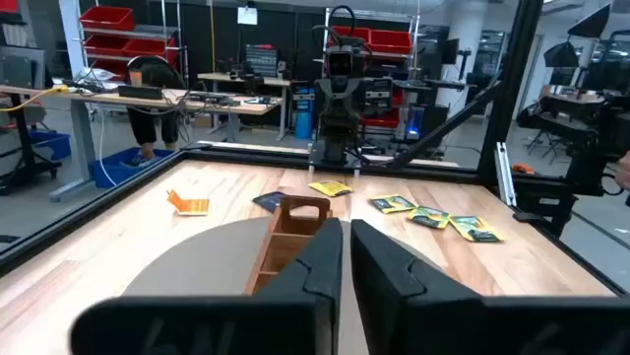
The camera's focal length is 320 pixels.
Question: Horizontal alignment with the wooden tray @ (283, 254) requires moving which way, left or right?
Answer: Should be left.

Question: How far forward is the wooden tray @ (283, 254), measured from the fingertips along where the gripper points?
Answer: Close to 23.2 cm.

